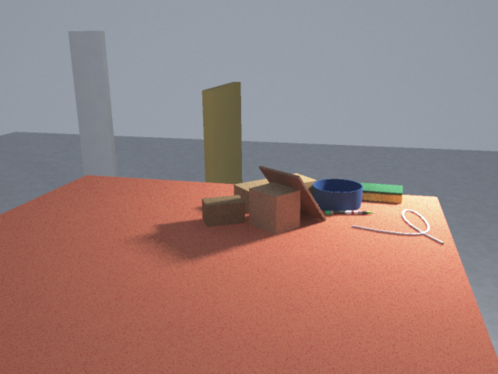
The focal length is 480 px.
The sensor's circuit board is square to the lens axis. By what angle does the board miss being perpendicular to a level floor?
about 17°
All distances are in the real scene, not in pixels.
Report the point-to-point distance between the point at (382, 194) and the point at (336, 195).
about 147 mm
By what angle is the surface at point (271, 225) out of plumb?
about 0°
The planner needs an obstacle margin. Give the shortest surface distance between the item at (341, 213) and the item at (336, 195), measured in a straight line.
about 9 mm
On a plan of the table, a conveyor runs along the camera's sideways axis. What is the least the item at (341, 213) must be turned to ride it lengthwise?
about 1°
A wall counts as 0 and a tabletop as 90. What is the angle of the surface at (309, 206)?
about 38°
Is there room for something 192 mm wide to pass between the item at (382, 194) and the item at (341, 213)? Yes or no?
no
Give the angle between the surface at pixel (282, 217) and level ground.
about 90°
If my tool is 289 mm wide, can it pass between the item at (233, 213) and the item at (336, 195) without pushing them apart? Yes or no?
no
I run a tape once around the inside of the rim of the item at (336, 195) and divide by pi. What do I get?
about 114 mm
